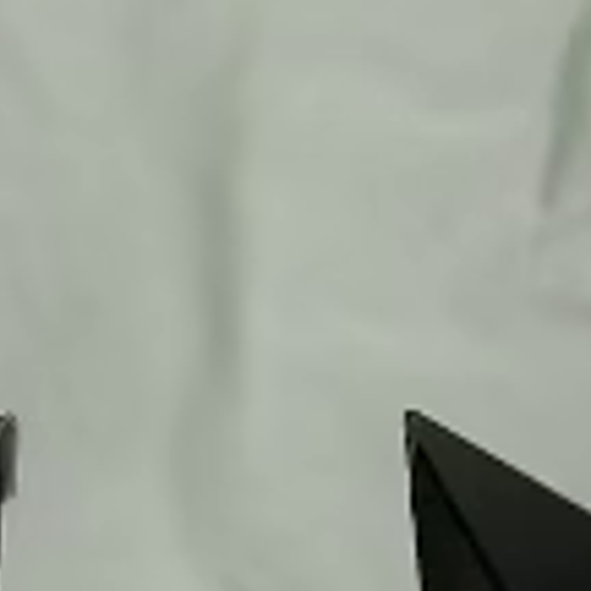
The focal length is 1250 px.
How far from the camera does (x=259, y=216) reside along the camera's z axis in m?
0.336

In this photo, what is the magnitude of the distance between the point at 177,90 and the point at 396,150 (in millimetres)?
64

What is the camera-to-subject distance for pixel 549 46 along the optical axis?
311 millimetres

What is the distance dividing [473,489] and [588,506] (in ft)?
0.573

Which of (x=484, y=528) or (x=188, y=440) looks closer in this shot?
(x=484, y=528)

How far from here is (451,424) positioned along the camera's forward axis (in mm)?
320

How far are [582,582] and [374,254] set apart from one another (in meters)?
0.210

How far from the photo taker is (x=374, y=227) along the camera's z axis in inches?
12.86

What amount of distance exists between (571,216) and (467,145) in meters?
0.031

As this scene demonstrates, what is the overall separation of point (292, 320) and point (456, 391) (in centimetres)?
4.6

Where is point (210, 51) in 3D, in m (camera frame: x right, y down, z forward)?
(-0.023, -0.067, 0.341)

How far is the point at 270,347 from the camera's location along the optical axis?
13.21 inches

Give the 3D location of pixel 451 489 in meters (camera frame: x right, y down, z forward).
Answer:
(0.018, 0.023, 0.150)

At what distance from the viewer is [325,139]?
0.331m

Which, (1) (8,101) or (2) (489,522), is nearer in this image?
(2) (489,522)

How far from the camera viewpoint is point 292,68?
33.4 centimetres

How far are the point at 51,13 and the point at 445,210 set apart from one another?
0.422 feet

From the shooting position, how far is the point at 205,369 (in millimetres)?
341

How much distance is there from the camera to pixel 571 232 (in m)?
0.309

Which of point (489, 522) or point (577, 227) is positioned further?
point (577, 227)

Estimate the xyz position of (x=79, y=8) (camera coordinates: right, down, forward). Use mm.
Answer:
(-62, -83, 354)
